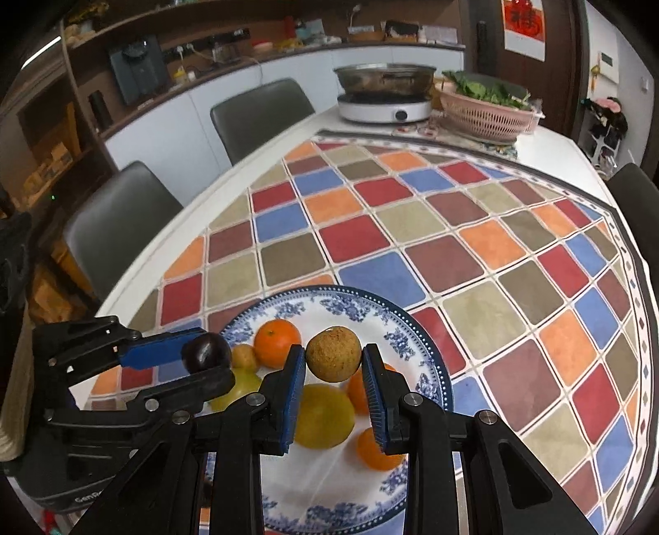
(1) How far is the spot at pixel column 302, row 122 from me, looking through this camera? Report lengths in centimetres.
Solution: Maybe 61.1 centimetres.
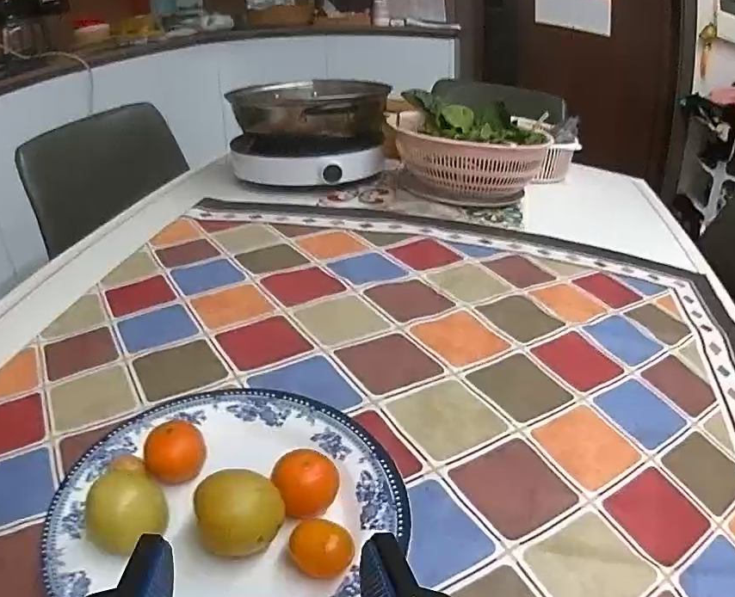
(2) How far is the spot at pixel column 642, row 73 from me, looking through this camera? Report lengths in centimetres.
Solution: Maybe 194.4 centimetres.
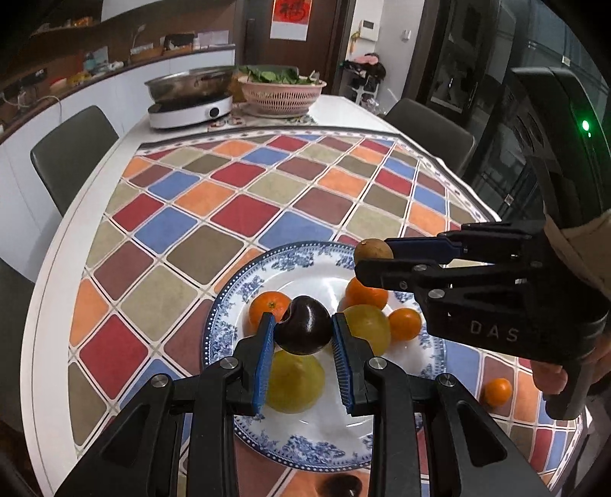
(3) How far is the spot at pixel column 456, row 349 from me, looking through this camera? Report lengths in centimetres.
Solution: Maybe 19.9 centimetres.
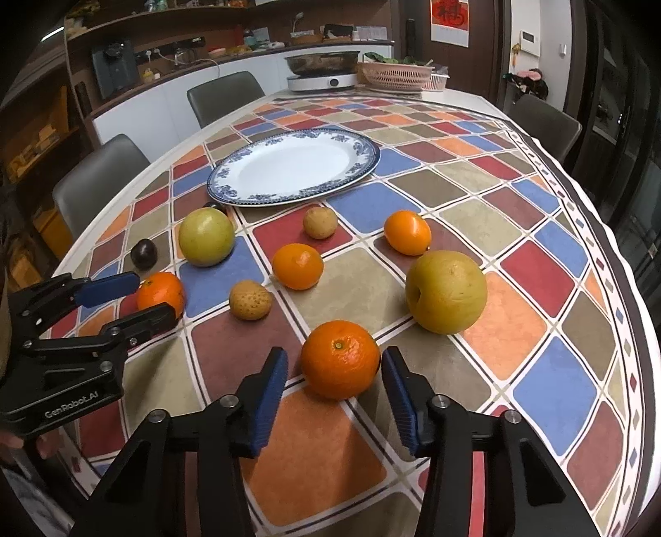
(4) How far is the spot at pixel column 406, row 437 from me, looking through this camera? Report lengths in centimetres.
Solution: Maybe 7.2 centimetres.
